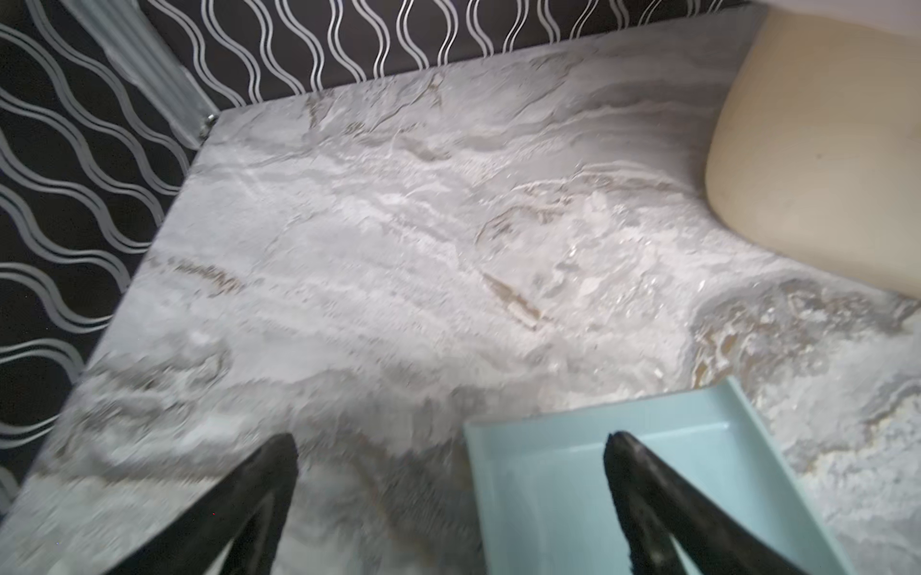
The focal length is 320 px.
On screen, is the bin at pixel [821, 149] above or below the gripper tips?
Above
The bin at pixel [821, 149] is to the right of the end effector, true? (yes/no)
Yes
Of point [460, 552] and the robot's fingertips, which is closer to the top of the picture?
The robot's fingertips
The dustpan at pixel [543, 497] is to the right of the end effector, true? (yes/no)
Yes
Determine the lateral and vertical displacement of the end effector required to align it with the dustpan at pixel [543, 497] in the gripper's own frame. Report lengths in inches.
Right by 1.7 in, then down by 2.5 in
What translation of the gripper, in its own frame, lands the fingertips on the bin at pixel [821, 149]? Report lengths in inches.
Right by 6.6 in, then up by 2.7 in, then forward by 3.5 in
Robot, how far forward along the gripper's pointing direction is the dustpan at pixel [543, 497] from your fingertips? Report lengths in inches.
Roughly 1.0 in
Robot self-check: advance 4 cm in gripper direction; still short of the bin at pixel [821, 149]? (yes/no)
Yes
